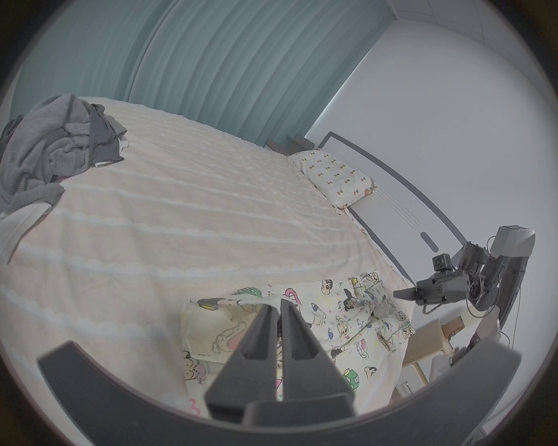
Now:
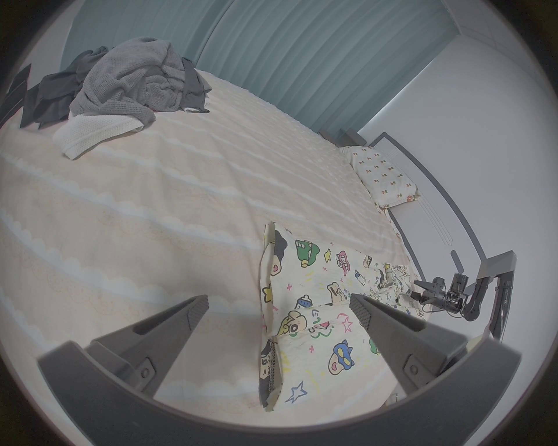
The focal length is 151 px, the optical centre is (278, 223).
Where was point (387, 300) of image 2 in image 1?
[359, 326]
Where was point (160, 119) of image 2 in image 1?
[69, 188]
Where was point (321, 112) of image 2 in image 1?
[264, 123]
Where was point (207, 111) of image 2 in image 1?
[122, 158]
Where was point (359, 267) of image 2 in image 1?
[316, 298]
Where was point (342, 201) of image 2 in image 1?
[290, 222]
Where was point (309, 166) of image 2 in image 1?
[245, 191]
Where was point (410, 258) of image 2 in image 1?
[381, 250]
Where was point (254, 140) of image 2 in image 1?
[173, 180]
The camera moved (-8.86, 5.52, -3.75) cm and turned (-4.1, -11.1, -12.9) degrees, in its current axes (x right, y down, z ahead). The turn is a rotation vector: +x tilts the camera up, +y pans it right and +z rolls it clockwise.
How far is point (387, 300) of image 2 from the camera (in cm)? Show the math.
Same point in image 1: (359, 326)
Lens distortion: too large to triangulate
Depth: about 26.8 cm
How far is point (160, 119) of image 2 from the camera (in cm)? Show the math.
Same point in image 1: (69, 188)
Lens distortion: too large to triangulate
Depth: about 21.6 cm
